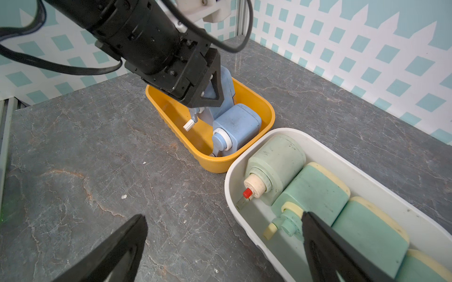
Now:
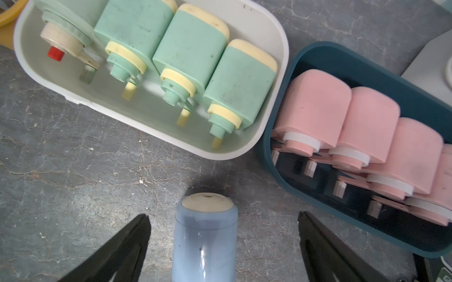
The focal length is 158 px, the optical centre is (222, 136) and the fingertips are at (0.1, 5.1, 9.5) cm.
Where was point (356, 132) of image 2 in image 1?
out of view
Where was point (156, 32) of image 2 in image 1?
[337, 214]
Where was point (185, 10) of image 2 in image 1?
[365, 205]
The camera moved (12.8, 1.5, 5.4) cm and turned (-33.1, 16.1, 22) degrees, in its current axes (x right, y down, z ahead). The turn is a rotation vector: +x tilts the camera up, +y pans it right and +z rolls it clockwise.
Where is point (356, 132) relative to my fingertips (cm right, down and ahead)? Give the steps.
Same point in image 1: out of view, so can't triangulate
Estimated depth ≈ 15.4 cm
Right of the camera = (x − centre x) × depth / focal length = (356 − 222) × 15.4 / 158 = 13.1 cm
Down from the camera = (y − centre y) × depth / focal length = (132 − 136) × 15.4 / 158 = -0.4 cm
Offset = (right, down, depth) − fingertips = (13.1, -0.4, 15.4) − (0.1, 5.1, 9.5) = (13.0, -5.5, 5.9) cm
Between the fingers? no
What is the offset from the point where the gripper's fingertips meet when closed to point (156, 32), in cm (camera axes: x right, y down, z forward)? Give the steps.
Same point in image 1: (337, 214)
Lens distortion: small
With the camera's turn undone = (337, 214) rotated by (33.1, -16.1, -22) degrees = (278, 83)
Parallax in x = 278 − 156 = 122 px
Pixels from centre = 278 − 222 = 56 px
Depth = (focal length × move right − pixels from centre × move ahead) / parallax = (158 × 12.8 − 56 × 5.4) / 122 = (2022.4 − 302.4) / 122 = 1720 / 122 = 14.1 cm
Right of the camera ≈ -5.9 cm
Down from the camera ≈ -8.7 cm
Offset = (right, down, depth) − fingertips = (-5.9, -8.7, 14.1) − (0.1, 5.1, 9.5) = (-6.0, -13.8, 4.6) cm
Between the fingers? no
